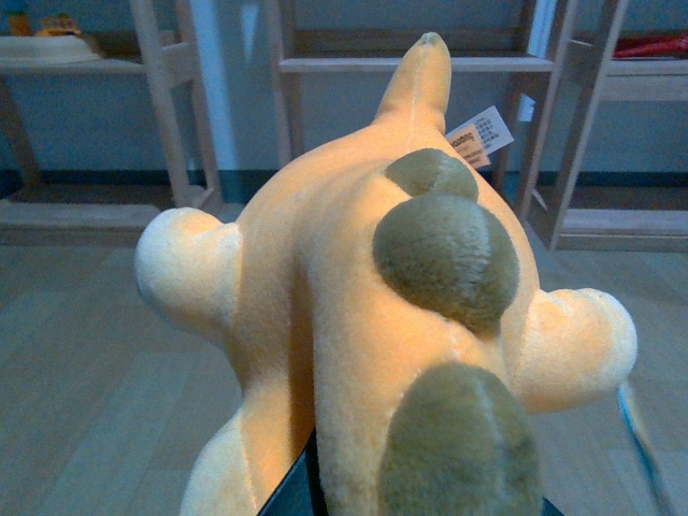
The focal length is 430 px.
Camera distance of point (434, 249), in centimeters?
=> 6.5 cm
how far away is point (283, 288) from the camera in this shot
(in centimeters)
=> 11.3 cm
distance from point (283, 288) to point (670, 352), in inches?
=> 39.5 in
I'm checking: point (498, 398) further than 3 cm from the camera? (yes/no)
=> yes
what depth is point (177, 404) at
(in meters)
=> 0.756 m
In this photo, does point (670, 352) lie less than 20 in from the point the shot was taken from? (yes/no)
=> no
